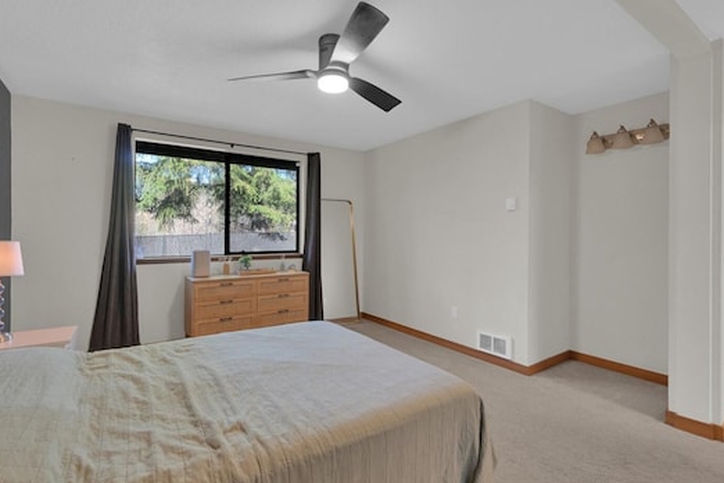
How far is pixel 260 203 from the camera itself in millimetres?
4471

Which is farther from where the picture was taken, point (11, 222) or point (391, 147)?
point (391, 147)

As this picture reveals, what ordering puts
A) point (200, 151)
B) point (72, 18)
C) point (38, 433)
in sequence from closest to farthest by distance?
point (38, 433)
point (72, 18)
point (200, 151)

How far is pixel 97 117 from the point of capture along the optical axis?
3416 millimetres

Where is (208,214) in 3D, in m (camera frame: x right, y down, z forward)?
(-1.76, -0.32, 4.11)

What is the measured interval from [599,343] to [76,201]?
5040 millimetres

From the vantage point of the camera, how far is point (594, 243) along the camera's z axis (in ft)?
11.1

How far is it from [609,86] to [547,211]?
1.10 metres

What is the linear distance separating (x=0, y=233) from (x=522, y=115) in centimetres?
440

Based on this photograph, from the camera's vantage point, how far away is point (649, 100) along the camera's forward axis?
3003 millimetres

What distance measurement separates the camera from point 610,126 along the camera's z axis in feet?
10.7

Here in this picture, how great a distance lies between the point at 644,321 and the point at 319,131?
11.9 feet

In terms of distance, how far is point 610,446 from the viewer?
214 centimetres

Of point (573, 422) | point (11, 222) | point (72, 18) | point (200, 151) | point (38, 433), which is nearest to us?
point (38, 433)

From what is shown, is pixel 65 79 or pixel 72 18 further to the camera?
pixel 65 79

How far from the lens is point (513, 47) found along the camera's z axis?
86.9 inches

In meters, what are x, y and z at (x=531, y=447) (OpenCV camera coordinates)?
(0.98, 1.19, 2.14)

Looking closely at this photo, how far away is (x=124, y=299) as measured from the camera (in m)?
3.44

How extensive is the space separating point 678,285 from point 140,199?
15.0 feet

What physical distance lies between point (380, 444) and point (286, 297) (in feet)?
9.88

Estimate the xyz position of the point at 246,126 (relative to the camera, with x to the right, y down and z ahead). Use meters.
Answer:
(-1.29, -1.28, 3.96)

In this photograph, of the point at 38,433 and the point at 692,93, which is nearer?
the point at 38,433

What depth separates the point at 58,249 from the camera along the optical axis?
129 inches
